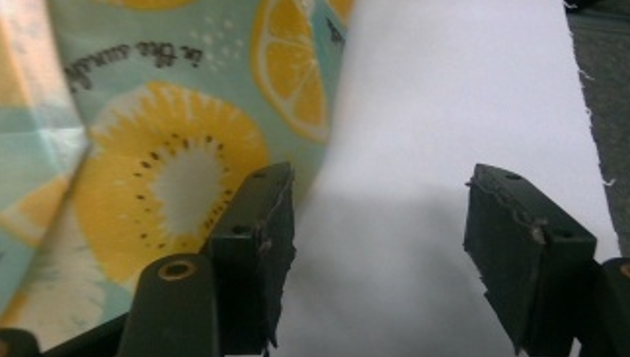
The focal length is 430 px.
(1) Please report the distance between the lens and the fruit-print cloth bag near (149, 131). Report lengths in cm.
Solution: 8.8
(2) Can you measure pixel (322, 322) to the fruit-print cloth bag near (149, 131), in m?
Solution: 0.061
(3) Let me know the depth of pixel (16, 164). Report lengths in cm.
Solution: 7.9
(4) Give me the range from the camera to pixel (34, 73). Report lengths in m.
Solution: 0.079
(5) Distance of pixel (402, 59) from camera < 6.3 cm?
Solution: no
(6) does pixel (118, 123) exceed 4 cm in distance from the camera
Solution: yes
